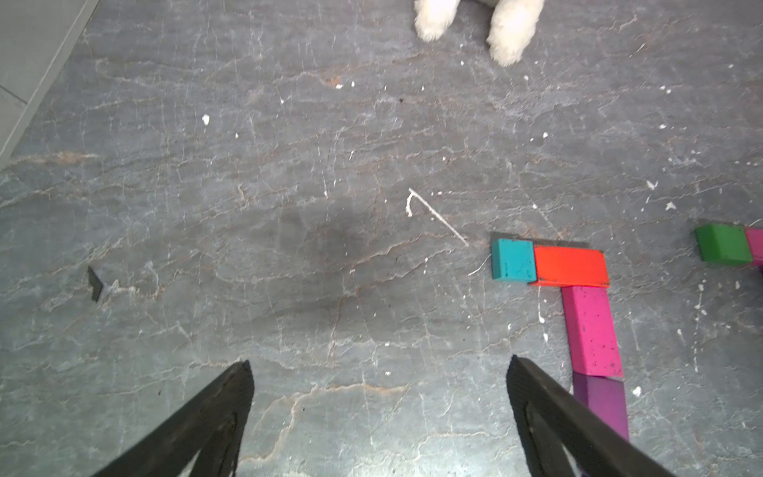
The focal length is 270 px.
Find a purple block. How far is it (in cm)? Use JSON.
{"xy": [600, 393], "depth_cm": 19.2}
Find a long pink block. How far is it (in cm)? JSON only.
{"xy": [592, 336], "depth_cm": 20.3}
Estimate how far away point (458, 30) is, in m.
0.307
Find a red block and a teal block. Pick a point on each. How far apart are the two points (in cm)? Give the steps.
Red block: at (568, 267), depth ≈ 21.7 cm
Teal block: at (512, 254), depth ≈ 21.7 cm
Gap across the image ≈ 4.6 cm
Depth gap = 21.7 − 21.7 = 0.0 cm
Distance = √(gap across the image² + depth gap²) = √(4.6² + 0.0²) = 4.6 cm
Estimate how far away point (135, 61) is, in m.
0.269
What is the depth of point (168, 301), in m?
0.204
